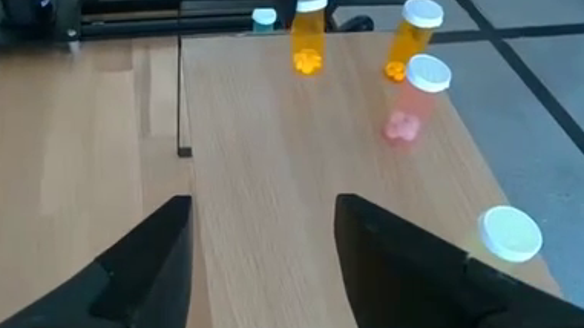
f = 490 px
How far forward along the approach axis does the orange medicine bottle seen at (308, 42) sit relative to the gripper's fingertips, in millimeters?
241 millimeters
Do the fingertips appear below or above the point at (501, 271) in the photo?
above
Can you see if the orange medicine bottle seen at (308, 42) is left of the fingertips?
no
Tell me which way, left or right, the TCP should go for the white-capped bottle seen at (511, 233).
right
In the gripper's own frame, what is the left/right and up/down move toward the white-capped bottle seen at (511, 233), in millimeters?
right 118 millimeters / down 65 millimeters
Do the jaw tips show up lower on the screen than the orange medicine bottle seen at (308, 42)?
yes
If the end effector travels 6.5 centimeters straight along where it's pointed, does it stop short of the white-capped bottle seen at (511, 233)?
yes
